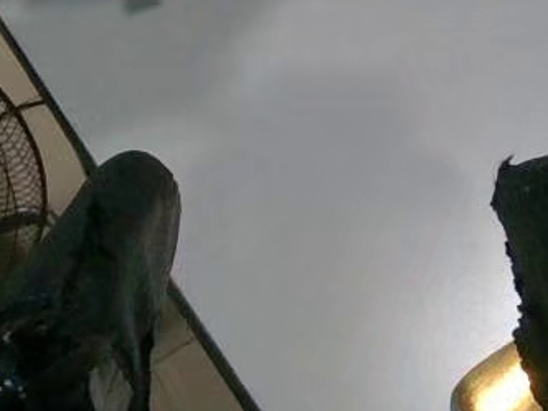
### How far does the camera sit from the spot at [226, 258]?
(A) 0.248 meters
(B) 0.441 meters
A

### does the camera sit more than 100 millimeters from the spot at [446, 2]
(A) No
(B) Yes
B

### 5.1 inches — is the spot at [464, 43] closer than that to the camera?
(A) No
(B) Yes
A

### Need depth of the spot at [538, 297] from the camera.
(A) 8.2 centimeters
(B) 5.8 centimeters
A

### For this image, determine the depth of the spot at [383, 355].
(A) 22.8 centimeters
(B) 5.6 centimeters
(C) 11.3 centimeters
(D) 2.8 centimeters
A

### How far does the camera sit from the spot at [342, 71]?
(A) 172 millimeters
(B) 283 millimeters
B

